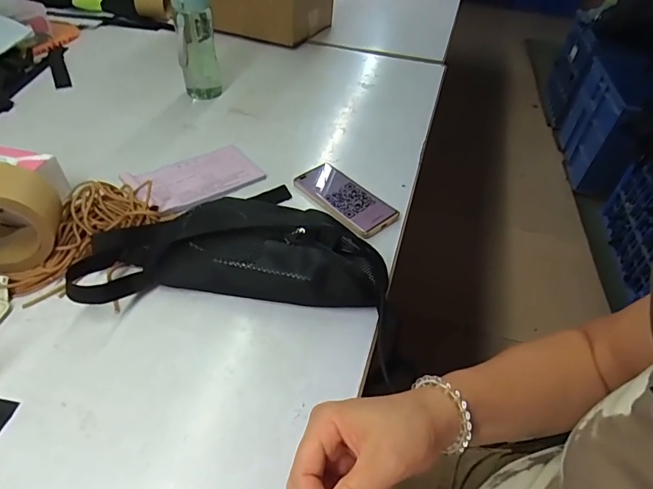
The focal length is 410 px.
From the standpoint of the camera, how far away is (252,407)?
40.9 centimetres

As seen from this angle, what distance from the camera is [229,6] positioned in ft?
3.470

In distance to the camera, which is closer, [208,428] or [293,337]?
[208,428]

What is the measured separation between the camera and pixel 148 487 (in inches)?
14.01

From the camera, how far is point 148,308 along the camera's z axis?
1.580ft

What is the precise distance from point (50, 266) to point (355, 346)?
0.370 metres

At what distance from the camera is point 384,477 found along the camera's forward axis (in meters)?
0.253

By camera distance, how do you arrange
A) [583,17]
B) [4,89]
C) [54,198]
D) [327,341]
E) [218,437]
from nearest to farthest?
[218,437]
[327,341]
[54,198]
[4,89]
[583,17]

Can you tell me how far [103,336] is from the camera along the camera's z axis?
1.496 feet

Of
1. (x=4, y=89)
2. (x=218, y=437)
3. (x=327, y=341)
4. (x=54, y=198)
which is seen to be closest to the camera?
(x=218, y=437)

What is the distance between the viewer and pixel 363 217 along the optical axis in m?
0.600

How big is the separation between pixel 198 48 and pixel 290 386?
25.76 inches

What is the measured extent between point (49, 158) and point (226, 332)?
0.359 meters

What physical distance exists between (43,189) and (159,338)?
0.240 m

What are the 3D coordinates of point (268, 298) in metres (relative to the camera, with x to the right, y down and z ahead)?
(-0.070, 0.065, 0.496)

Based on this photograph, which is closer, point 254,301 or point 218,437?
point 218,437

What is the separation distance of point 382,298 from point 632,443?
0.286 meters

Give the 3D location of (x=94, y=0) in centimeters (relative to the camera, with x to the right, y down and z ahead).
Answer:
(-63.1, -66.5, 112.7)

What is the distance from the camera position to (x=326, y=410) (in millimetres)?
294

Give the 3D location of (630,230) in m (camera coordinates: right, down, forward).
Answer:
(1.161, -0.055, 1.582)

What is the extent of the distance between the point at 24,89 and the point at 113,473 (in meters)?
0.803

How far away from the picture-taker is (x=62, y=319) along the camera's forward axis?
1.534 feet

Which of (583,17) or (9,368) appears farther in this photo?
(583,17)
